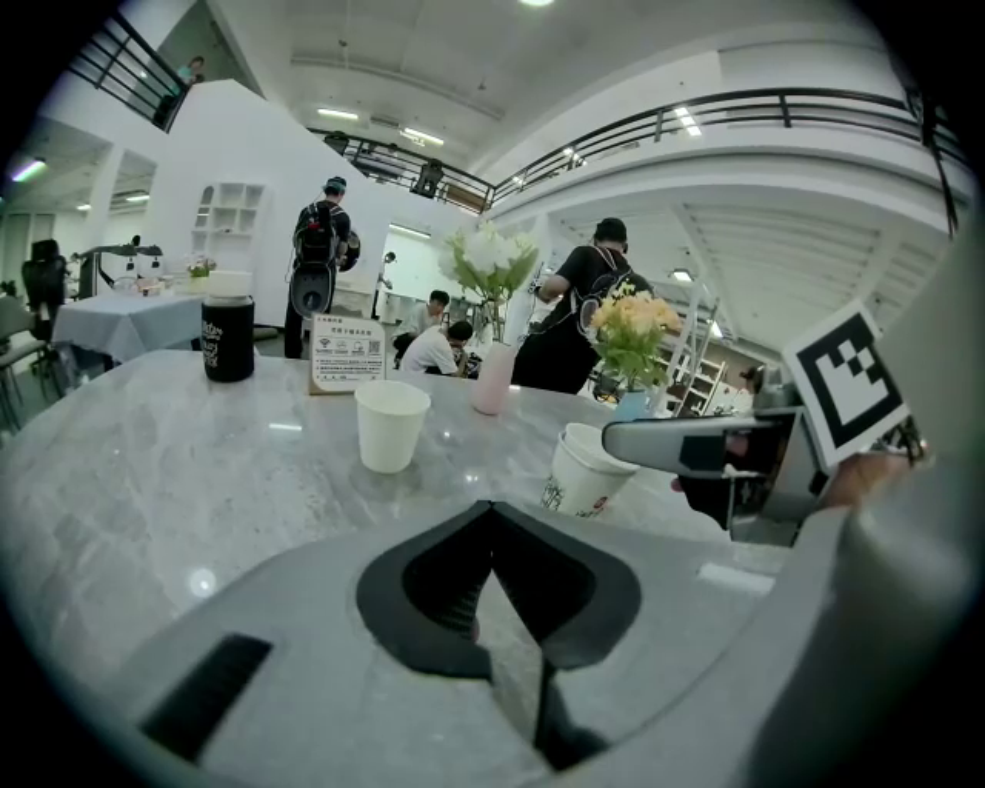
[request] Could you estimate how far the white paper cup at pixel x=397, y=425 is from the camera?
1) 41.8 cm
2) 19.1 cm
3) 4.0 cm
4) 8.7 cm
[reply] 2
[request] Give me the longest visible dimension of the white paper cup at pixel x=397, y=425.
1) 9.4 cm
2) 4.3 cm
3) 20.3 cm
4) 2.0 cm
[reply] 1
